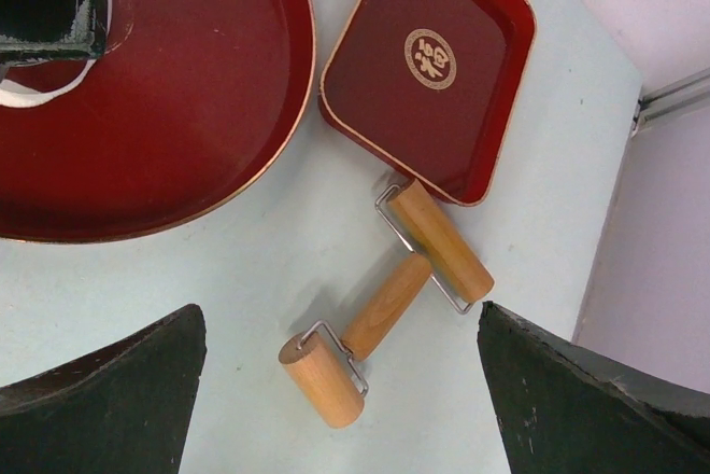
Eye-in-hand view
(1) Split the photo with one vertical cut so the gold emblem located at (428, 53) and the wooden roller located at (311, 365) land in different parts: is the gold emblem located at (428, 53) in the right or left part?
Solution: right
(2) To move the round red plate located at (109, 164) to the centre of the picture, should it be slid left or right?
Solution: right
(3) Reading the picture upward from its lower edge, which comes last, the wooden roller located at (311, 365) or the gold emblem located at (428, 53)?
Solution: the gold emblem
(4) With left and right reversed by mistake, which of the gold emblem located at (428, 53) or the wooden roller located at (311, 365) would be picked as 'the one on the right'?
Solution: the wooden roller
